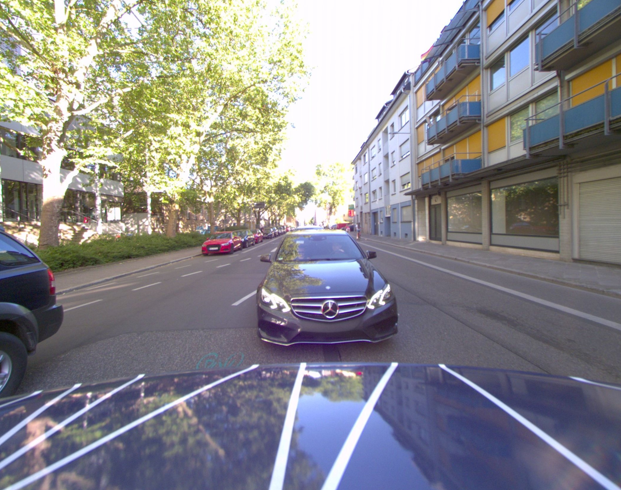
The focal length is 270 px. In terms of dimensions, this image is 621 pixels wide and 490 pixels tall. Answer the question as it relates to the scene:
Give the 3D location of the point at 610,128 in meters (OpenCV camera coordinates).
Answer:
(7.14, -2.80, 6.45)

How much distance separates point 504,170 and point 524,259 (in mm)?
3617

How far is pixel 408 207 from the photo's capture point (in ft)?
76.5

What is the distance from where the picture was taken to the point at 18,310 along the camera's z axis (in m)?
2.59

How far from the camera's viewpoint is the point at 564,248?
367 inches

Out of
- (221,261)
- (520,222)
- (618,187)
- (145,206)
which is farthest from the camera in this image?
(145,206)

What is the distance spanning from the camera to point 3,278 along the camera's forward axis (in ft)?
8.67

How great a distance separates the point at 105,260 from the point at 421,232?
19974mm

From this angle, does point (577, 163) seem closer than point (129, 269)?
Yes

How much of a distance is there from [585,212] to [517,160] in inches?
141

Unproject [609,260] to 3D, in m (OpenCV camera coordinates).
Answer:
(8.70, 0.42, 8.14)

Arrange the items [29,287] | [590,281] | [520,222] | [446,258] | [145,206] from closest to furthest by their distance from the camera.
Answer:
[29,287]
[590,281]
[446,258]
[520,222]
[145,206]

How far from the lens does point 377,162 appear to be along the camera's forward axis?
32080 millimetres

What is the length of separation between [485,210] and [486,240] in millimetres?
1431

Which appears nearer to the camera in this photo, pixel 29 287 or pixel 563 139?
pixel 29 287

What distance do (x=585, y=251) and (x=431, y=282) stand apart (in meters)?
5.30

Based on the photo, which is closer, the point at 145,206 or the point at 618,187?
the point at 618,187

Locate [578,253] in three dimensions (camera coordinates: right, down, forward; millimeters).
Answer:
(8624, 257, 8965)

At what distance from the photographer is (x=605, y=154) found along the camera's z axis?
7.84 meters

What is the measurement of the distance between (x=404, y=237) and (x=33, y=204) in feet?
105

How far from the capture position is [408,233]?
2319 centimetres

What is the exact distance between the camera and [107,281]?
913 centimetres

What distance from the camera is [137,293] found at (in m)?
7.51
